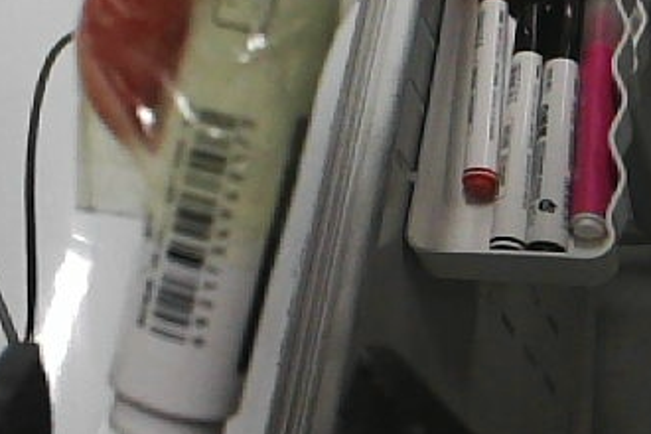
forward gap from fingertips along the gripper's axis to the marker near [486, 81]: 14.0 inches
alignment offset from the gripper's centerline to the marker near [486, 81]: 5.8 inches right; 2.8 inches down
